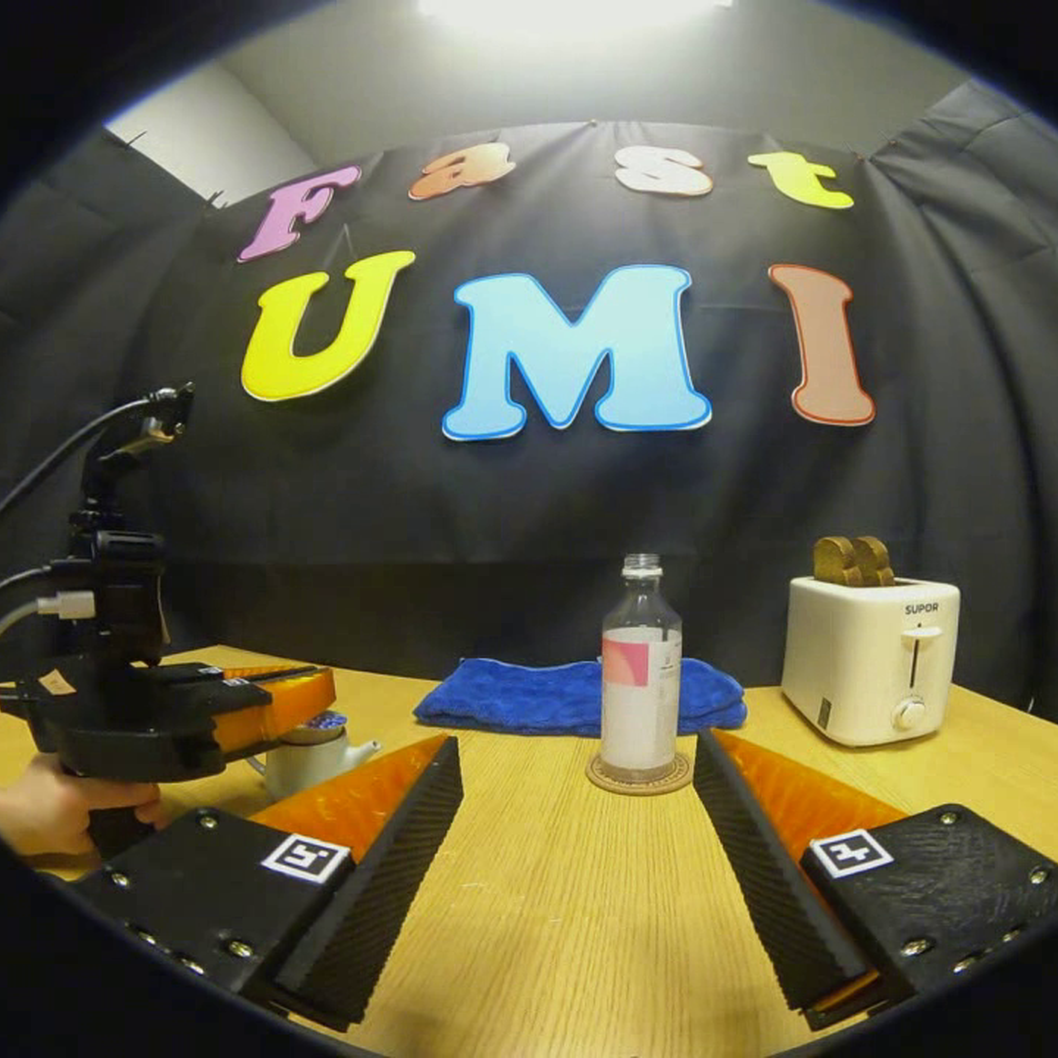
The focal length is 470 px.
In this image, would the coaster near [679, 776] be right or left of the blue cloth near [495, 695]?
Right
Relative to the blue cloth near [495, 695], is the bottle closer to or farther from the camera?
Closer
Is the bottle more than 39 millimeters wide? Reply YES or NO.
YES
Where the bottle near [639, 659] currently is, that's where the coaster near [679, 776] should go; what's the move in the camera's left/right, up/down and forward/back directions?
Left by 39 millimeters, up by 123 millimeters and back by 13 millimeters
